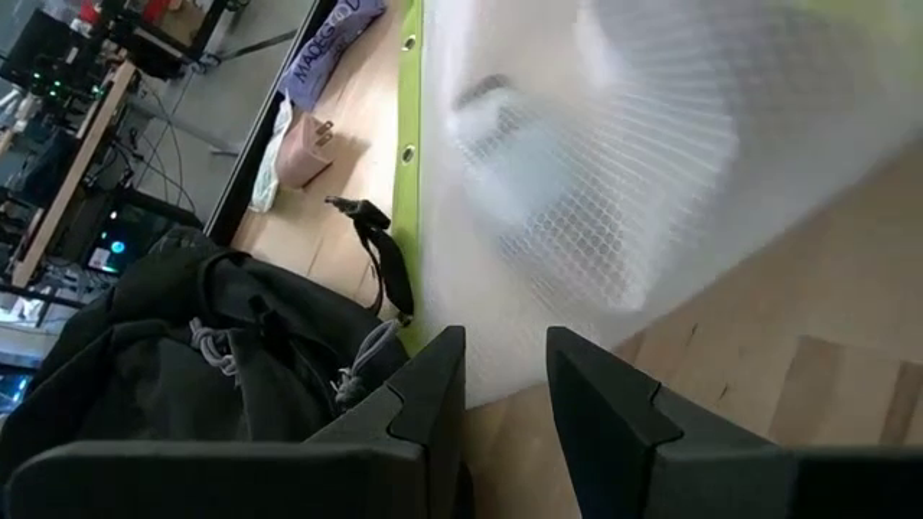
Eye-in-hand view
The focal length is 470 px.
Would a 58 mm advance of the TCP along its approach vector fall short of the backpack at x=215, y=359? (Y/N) Y
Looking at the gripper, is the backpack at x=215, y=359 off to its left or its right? Easy: left.
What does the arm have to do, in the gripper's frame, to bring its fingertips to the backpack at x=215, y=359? Shift 152 mm left, 86 mm down and 132 mm forward.
